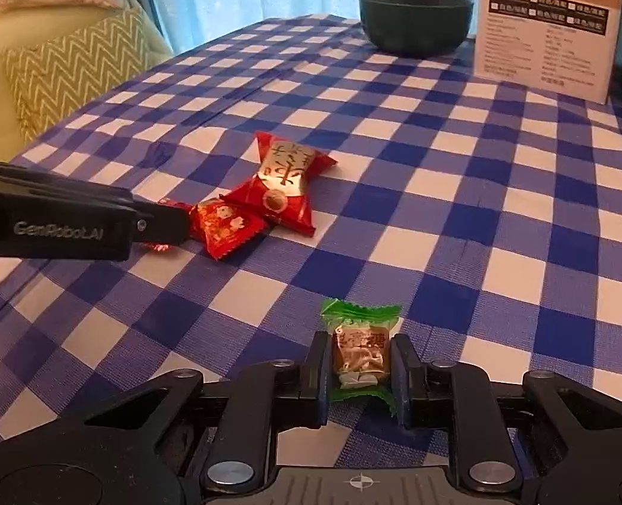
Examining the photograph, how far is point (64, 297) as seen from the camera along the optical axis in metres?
0.215

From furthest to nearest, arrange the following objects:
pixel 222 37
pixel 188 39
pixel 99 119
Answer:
pixel 188 39, pixel 222 37, pixel 99 119

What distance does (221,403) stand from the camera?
88 mm

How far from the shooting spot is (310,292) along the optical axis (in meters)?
0.202

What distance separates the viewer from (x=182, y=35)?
122.2 centimetres

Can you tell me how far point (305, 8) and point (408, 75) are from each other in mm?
607

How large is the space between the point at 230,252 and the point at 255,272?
0.068ft

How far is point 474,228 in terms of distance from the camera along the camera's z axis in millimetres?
219

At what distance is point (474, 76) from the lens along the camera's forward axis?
37.9cm

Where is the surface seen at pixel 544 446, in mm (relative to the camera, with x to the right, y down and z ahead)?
(41, 36, 68)

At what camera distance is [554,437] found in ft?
0.209

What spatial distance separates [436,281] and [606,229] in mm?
107

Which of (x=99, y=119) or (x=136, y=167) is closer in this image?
(x=136, y=167)

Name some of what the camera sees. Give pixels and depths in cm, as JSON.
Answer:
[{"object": "crinkled green-wrapped candy", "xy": [360, 350], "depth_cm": 13.2}]

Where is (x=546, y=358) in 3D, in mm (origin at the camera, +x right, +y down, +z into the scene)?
(93, 43, 159)

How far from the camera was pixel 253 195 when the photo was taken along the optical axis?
22.4 cm

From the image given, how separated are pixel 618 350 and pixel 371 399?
0.107m

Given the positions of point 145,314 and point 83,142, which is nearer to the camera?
point 145,314
